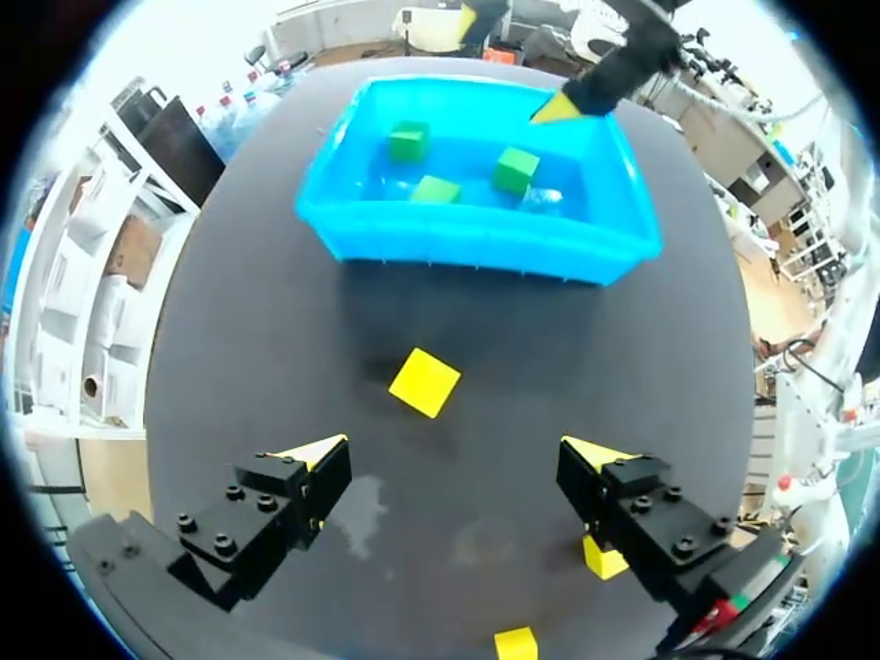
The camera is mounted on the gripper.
Question: how wide the small yellow cube is?
Answer: 1.2 inches

Question: Give the depth of the small yellow cube relative to the camera.
Answer: 6.4 inches

